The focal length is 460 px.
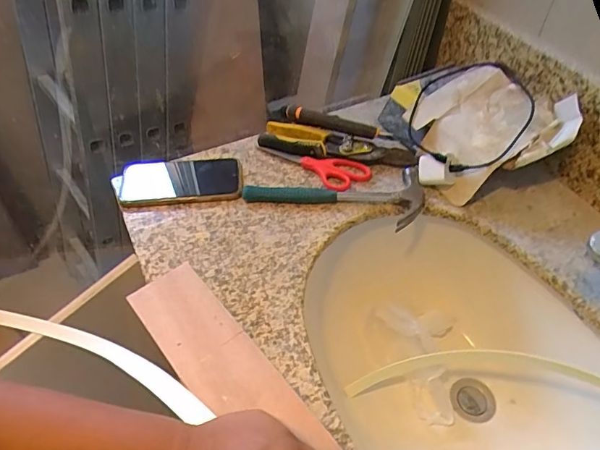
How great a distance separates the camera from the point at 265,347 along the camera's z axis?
0.50 meters

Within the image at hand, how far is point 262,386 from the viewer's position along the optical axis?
451 mm

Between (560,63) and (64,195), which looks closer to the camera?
(560,63)

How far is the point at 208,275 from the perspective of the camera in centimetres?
57.0

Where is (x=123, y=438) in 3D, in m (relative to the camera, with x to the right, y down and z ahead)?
(-0.132, 0.159, 0.342)

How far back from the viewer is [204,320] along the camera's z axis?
50.4cm

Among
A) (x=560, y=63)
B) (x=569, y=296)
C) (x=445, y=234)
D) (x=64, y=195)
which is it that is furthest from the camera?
(x=64, y=195)

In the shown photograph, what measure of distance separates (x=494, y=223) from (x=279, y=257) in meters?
0.29

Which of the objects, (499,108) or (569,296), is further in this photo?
(499,108)

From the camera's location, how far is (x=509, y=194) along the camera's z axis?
25.84 inches

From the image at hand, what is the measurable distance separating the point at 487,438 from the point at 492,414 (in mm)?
35

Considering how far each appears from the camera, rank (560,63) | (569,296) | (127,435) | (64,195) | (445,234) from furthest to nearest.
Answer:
(64,195) > (445,234) > (560,63) > (569,296) > (127,435)

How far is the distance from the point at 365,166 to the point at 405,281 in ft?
0.64

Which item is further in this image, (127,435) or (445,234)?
(445,234)

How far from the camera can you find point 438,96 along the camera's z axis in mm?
679

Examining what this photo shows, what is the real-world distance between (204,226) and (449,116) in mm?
380

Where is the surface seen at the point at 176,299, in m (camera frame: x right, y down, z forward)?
(-0.142, 0.086, 0.527)

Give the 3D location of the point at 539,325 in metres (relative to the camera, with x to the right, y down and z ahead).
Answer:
(0.380, 0.159, 0.726)

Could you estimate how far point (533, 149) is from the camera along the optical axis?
1.957ft

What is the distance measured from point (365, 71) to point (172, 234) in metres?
0.50

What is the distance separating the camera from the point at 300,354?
1.634ft

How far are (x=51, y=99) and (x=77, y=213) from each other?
0.36m

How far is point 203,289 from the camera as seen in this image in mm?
536
